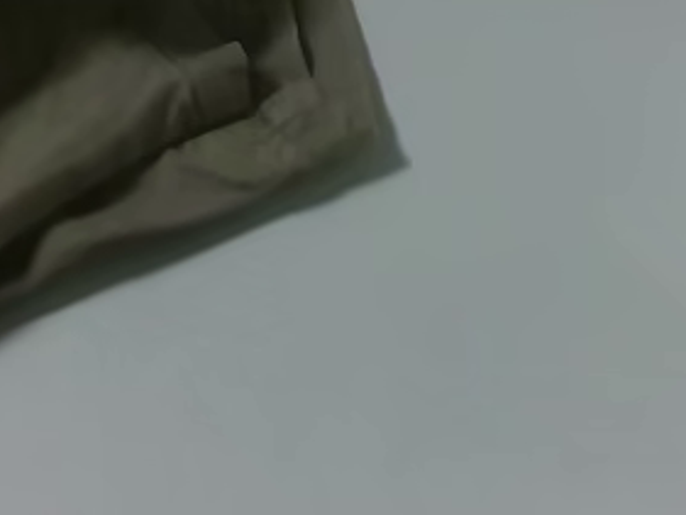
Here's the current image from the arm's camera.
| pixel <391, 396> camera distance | 43.6 cm |
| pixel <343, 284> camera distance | 46.1 cm |
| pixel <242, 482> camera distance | 42.3 cm |
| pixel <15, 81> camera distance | 49.8 cm |
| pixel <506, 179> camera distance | 48.1 cm |
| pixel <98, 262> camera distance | 47.2 cm |
